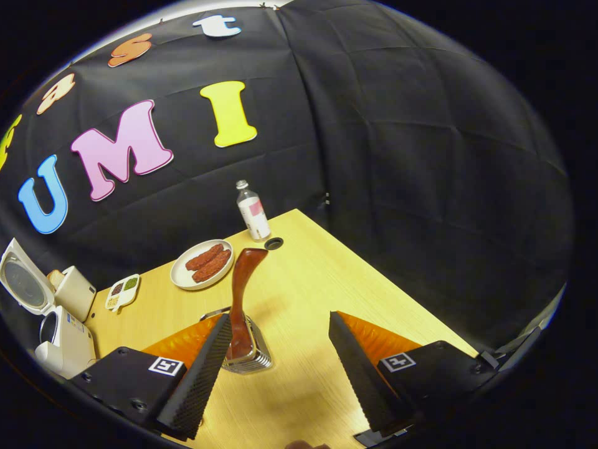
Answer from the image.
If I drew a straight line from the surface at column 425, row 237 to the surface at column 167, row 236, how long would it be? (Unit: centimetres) ~95.9 cm
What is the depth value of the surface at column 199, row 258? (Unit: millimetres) Somewhere near 541 mm.
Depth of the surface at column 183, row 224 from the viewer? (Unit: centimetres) Looks like 65.5 cm.
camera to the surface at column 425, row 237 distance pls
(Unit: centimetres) Depth: 62.5 cm.
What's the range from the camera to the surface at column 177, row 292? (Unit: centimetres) Roughly 43.8 cm from the viewpoint.
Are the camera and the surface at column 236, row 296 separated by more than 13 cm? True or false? True
